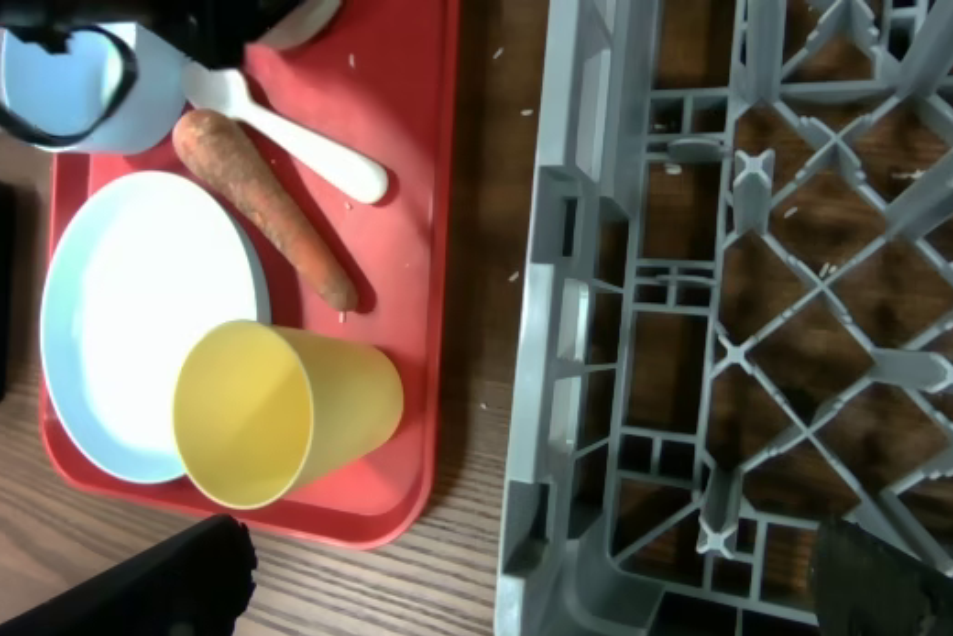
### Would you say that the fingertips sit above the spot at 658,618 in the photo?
yes

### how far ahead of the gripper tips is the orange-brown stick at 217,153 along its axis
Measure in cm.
around 25.1 cm

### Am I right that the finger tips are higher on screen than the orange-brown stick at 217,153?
no

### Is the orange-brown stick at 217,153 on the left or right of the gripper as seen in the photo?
left

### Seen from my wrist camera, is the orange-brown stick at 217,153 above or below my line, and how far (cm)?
up 2.6 cm

